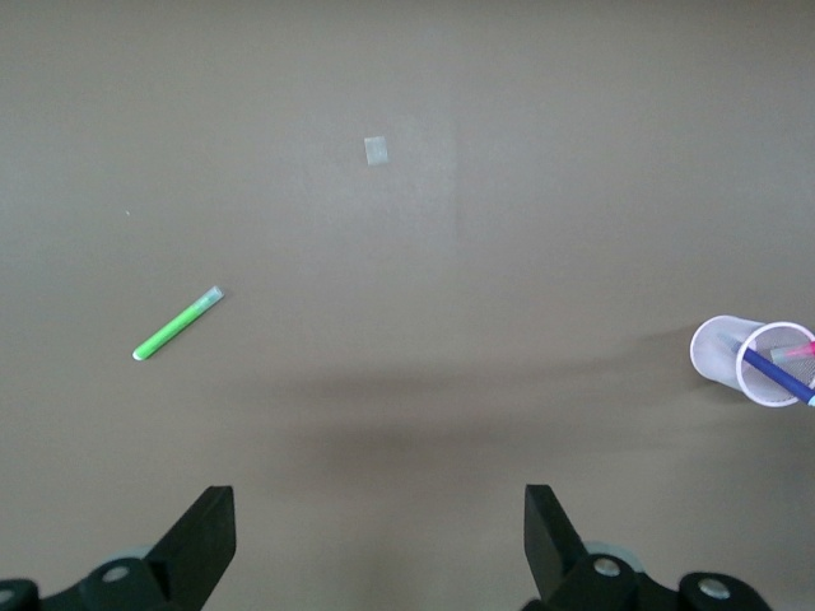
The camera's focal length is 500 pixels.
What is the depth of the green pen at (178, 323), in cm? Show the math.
Physical span ≈ 13.5 cm
Edge pixels: (135, 358), (220, 290)
Apparent span = sqrt((220 - 135)^2 + (358 - 290)^2) = 109 px
Distance = focal length * physical span / apparent span = 500 * 13.5 / 109 = 61.9 cm
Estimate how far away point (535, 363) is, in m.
0.605
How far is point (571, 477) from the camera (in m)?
0.619
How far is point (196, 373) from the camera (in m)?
0.610
